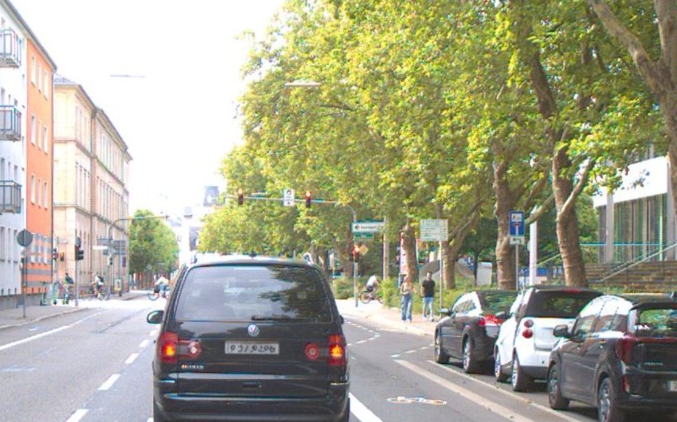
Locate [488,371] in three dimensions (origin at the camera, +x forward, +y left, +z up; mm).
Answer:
(24638, -2681, -2764)

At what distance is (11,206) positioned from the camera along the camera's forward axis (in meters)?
51.5

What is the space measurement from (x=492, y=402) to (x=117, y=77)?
3506 centimetres

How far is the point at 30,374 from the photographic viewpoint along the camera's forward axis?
72.7 feet

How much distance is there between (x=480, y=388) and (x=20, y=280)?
142 feet

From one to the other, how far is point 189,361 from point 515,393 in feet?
31.2

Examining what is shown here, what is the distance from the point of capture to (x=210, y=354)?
11213mm

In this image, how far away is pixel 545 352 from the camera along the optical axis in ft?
66.6

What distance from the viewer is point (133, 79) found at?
168 ft

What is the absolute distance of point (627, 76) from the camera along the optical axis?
1267 inches

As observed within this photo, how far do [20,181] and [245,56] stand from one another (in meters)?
11.7

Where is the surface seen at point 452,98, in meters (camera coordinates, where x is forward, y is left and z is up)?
(45.75, -3.75, 3.54)

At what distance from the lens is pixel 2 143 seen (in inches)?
2200

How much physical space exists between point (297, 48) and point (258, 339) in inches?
1981

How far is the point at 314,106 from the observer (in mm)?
64344

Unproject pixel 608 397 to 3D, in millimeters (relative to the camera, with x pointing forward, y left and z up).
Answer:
(15519, -3019, -1999)

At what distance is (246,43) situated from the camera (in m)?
59.8
